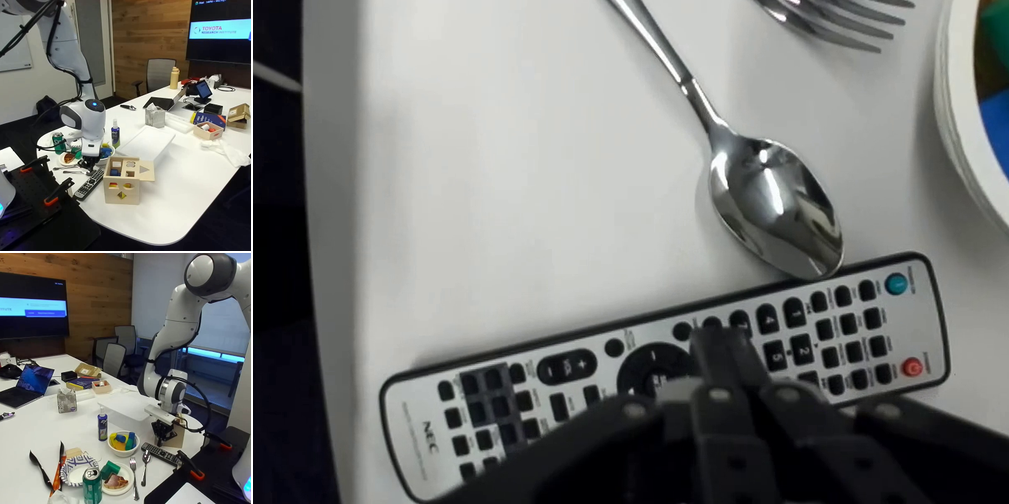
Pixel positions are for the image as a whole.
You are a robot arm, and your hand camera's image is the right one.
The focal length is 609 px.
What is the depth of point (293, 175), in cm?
106.0
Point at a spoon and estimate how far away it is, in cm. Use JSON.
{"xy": [776, 207], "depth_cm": 21.1}
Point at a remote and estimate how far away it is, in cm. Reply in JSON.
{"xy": [610, 366], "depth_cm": 22.2}
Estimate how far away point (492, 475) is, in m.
0.101
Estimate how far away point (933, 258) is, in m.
0.237
